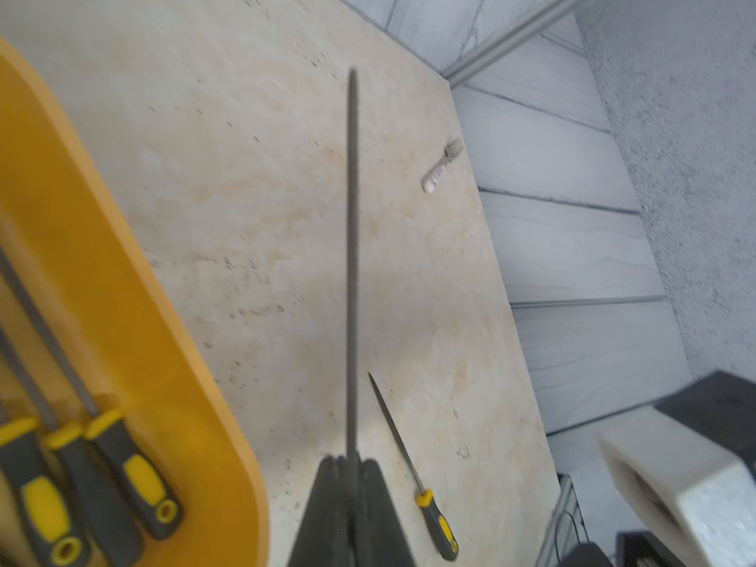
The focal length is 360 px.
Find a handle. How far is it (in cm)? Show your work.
Position in the image: (151, 498)
Edges: (98, 416), (173, 533)
Size in the image = √((173 − 98)² + (533 − 416)²) = 139 px
Real size ≈ 6.0 cm
Depth = focal length × real size ÷ size in the image = 360 × 6.0 ÷ 139 = 15.5 cm
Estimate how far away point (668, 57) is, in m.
0.557
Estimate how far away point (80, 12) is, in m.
0.211
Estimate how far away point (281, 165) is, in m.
0.306
